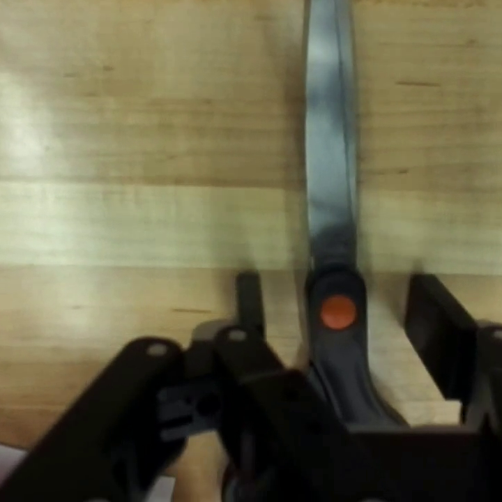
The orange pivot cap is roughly 1.1 cm across.
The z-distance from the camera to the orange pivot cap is 15.3 cm.
